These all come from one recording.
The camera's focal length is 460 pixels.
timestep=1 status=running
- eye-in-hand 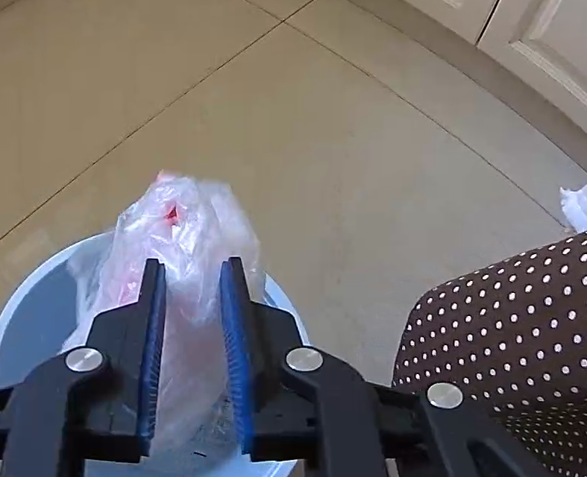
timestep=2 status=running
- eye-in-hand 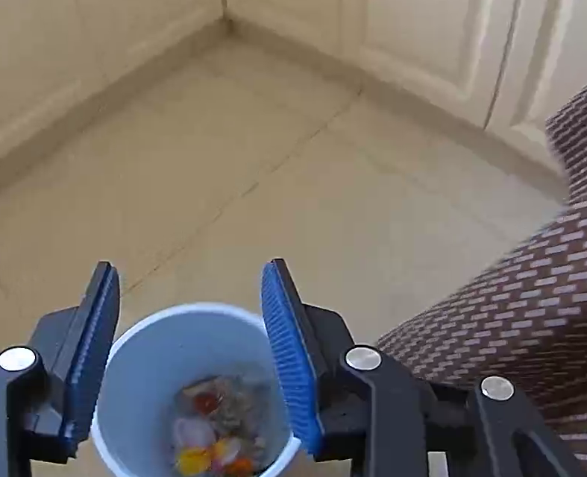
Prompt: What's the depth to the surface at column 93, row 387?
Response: 8.0 centimeters

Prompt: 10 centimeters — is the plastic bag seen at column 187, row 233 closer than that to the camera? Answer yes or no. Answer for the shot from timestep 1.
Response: no

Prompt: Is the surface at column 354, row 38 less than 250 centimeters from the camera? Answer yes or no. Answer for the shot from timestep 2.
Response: yes

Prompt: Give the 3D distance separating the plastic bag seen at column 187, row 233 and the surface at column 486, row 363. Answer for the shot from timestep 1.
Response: 18.8 centimeters

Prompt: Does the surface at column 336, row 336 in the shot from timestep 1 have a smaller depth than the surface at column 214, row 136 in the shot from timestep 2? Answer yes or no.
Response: yes

